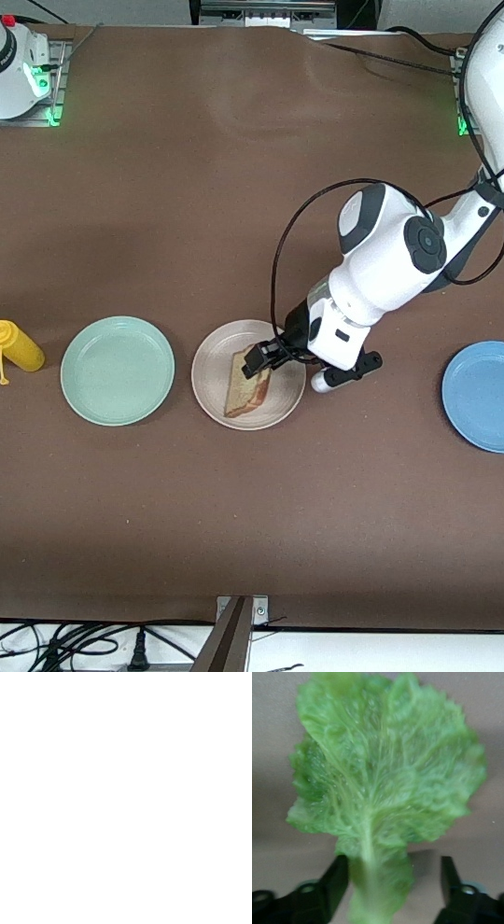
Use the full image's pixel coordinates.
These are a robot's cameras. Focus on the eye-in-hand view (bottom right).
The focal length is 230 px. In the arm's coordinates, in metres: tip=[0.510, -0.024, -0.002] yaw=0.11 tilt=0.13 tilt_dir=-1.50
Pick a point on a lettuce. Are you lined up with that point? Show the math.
Lettuce: pixel (380, 776)
Where the gripper would land: (396, 867)
Offset right in the picture: about -0.005 m
Offset up in the picture: about 0.070 m
Picture right, in the arm's axes = (cos(yaw), sin(yaw)) = (cos(0.11), sin(0.11)) = (0.994, 0.110)
Picture up, in the arm's axes = (-sin(yaw), cos(yaw)) = (-0.110, 0.994)
Move = offset right * picture right + offset up * picture up = -0.005 * (0.994, 0.110) + 0.070 * (-0.110, 0.994) = (-0.013, 0.069) m
Goal = tip + move = (0.510, -0.024) + (-0.013, 0.069) = (0.497, 0.045) m
Distance to move = sqrt((-0.013)^2 + 0.069^2) = 0.070 m
Lined up (within 0.02 m)? 0.070 >= 0.02, so no
